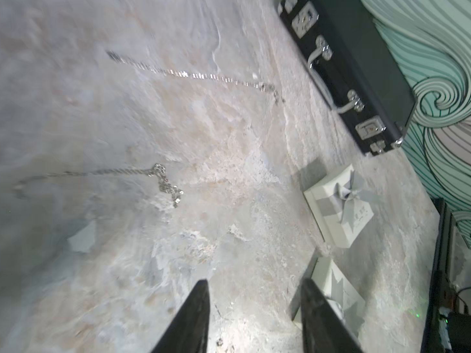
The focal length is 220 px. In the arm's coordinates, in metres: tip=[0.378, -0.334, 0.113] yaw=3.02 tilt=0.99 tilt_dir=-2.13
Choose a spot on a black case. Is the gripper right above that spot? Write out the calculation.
Black case: at (356, 75)
Going straight down, the gripper lands at: (185, 274)
Error right in the image ≈ 0.218 m
Error up in the image ≈ 0.256 m
Image right, in the arm's axes = (cos(yaw), sin(yaw)) = (cos(3.02), sin(3.02)) = (-0.993, 0.121)
Image up, in the arm's axes = (-sin(yaw), cos(yaw)) = (-0.121, -0.993)
Move = error right × image right + error up × image up = 0.218 × (-0.993, 0.121) + 0.256 × (-0.121, -0.993) = (-0.247, -0.228) m
Target = tip + move = (0.378, -0.334) + (-0.247, -0.228) = (0.131, -0.562) m
Length of the move = √((-0.247)² + (-0.228)²) = 0.336 m
Lined up (within 0.02 m)? 0.336 ≥ 0.02, so no
